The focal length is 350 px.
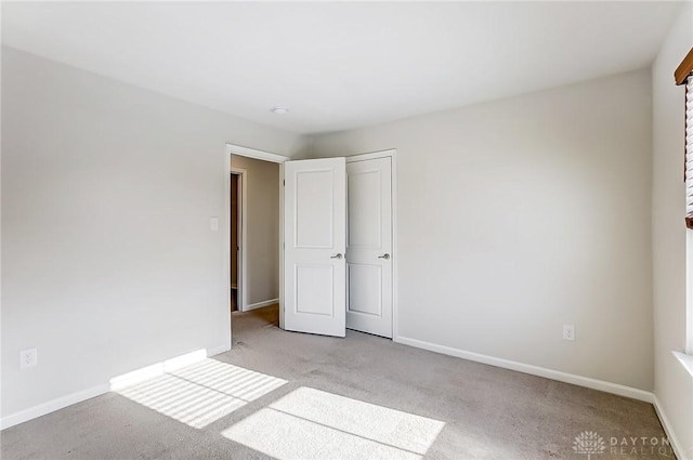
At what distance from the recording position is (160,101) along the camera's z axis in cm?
301

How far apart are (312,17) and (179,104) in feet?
5.88

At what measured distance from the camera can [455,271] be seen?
3.39 m

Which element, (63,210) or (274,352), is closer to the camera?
(63,210)

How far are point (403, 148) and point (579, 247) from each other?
1.86 meters

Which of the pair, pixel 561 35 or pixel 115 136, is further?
pixel 115 136

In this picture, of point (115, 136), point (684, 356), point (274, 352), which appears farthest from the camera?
point (274, 352)

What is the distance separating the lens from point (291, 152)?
4324mm

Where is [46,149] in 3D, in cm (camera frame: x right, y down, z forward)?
(-201, -54, 236)

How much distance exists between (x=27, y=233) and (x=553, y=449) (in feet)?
11.2

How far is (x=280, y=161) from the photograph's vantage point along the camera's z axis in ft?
13.9

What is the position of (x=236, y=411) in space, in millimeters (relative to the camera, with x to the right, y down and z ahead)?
(-730, 1208, 2342)

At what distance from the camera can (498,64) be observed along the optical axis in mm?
2461

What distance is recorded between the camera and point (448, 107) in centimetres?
337

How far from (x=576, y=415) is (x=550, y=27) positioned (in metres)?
2.40

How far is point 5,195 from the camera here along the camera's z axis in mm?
2180

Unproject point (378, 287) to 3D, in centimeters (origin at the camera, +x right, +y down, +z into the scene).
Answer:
(36, 65, 400)

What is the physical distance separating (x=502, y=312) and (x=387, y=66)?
7.45ft

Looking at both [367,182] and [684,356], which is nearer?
[684,356]

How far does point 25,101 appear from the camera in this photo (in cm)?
227

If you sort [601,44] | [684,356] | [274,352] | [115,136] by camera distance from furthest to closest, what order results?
[274,352] → [115,136] → [601,44] → [684,356]

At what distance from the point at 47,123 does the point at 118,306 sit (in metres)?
1.38

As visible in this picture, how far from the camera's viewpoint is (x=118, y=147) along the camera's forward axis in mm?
2730
